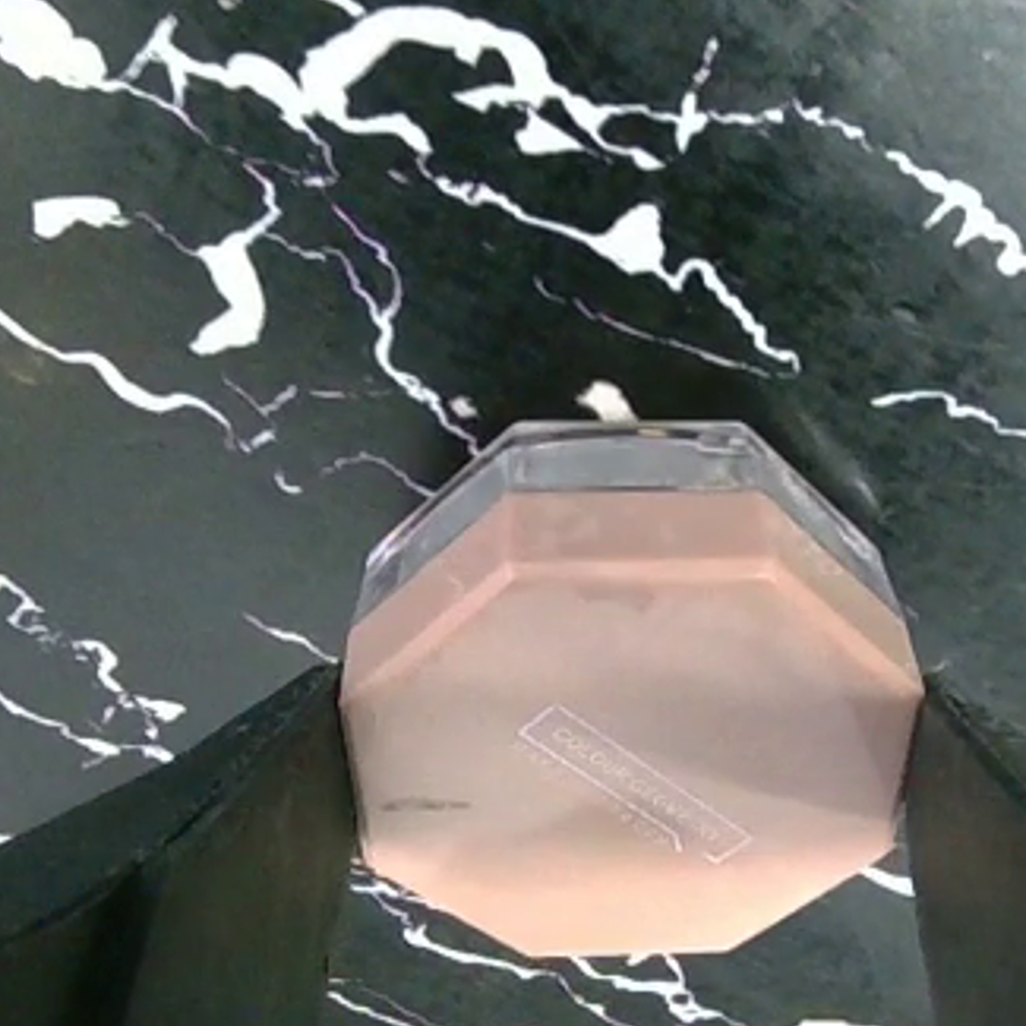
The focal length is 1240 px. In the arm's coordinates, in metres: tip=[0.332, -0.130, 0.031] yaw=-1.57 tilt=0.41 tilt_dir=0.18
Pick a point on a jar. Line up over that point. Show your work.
Jar: at (626, 715)
Spot straight below the gripper: (629, 695)
Gap right in the picture ~ 0.001 m
Gap up in the picture ~ 0.010 m
Picture right, in the arm's axes = (cos(yaw), sin(yaw)) = (cos(-1.57), sin(-1.57)) = (0.001, -1.000)
Picture up, in the arm's axes = (-sin(yaw), cos(yaw)) = (1.000, 0.001)
Move = gap right * picture right + gap up * picture up = 0.001 * (0.001, -1.000) + 0.010 * (1.000, 0.001) = (0.010, -0.001) m
Goal = tip + move = (0.332, -0.130) + (0.010, -0.001) = (0.342, -0.131) m
Length of the move = sqrt(0.010**2 + (-0.001)**2) = 0.010 m
Lined up already (within 0.02 m)? 0.010 < 0.02, so yes
